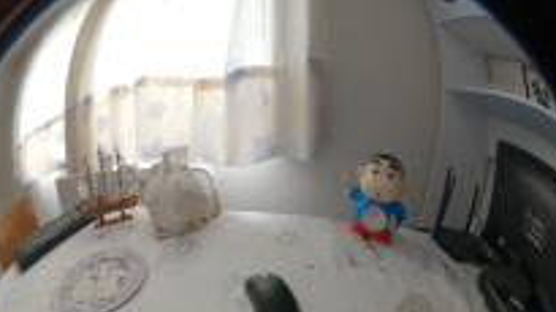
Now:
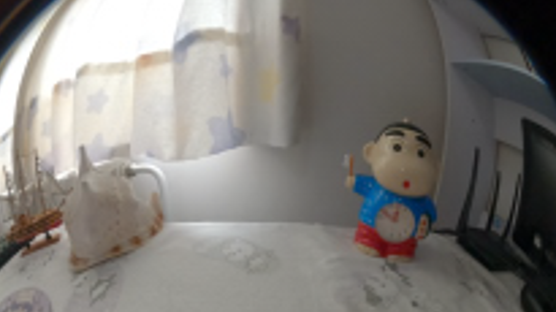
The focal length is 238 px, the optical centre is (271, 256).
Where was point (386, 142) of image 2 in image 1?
[369, 167]
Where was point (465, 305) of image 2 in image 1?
[420, 276]
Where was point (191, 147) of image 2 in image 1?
[240, 158]
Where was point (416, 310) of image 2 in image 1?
[380, 272]
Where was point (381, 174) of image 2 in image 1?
[365, 188]
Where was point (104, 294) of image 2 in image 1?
[188, 251]
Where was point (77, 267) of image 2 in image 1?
[161, 235]
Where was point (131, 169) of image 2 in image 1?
[188, 167]
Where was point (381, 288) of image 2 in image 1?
[359, 258]
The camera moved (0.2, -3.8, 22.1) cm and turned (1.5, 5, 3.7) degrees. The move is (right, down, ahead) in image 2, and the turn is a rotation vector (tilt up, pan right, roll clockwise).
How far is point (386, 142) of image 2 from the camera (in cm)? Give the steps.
In image 1: (369, 167)
Lens distortion: too large to triangulate
Estimated depth: about 28.6 cm
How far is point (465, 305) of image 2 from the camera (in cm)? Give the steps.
In image 1: (420, 276)
Lens distortion: too large to triangulate
Estimated depth: about 26.2 cm
